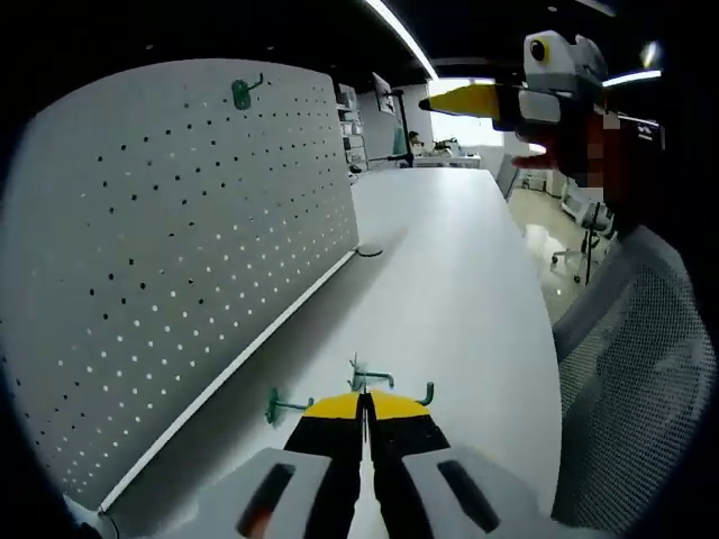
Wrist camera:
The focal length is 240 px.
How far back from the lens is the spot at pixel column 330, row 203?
Around 401 millimeters.
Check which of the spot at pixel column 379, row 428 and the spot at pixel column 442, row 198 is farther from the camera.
That would be the spot at pixel column 442, row 198.
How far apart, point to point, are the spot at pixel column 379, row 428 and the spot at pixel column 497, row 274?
I'd say 367 millimeters.
